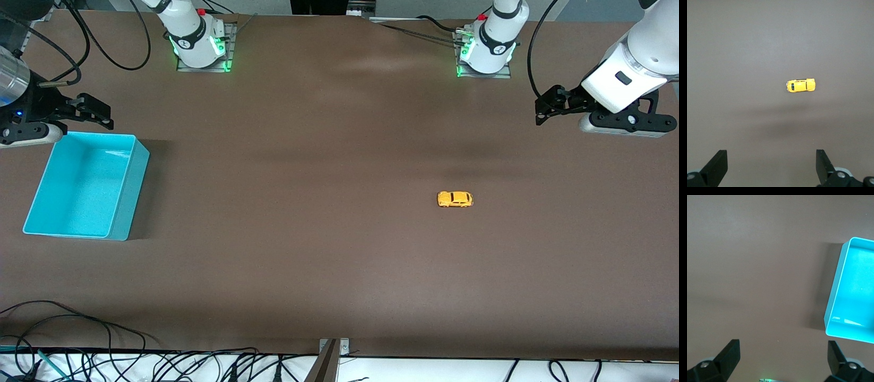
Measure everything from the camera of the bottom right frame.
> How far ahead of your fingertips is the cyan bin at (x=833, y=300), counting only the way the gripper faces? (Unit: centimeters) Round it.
33 cm
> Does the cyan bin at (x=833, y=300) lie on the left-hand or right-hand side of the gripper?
right
